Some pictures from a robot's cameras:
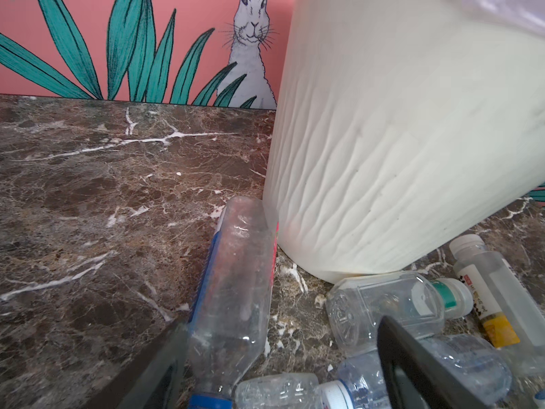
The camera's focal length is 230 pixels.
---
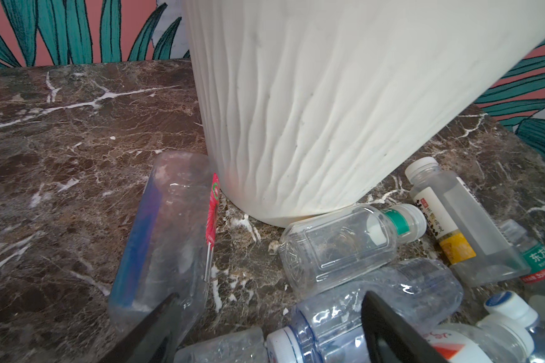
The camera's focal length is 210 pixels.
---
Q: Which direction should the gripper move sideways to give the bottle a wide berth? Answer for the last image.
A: left
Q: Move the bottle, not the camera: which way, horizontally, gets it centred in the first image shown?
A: left
